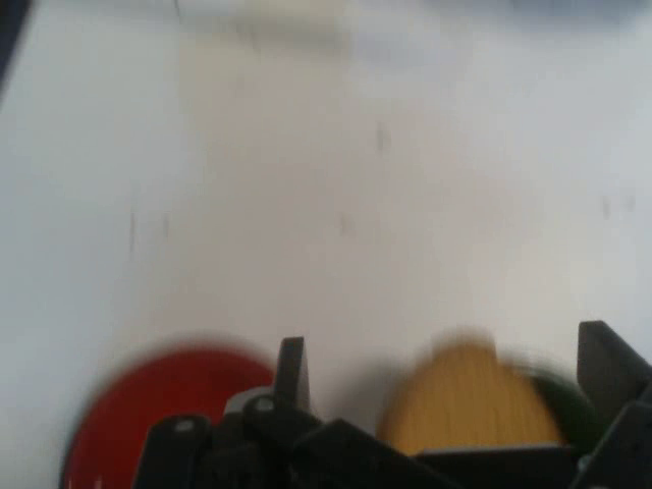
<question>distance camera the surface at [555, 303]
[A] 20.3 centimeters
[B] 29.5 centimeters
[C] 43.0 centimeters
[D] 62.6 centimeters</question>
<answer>C</answer>
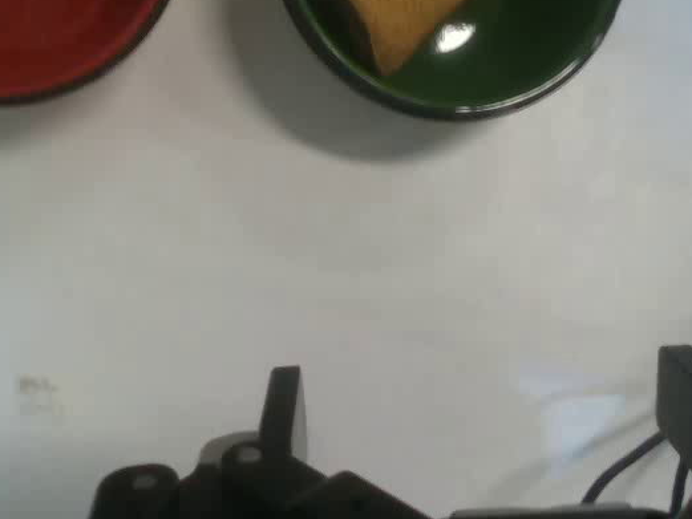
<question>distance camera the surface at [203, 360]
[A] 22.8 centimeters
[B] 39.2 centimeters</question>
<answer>B</answer>
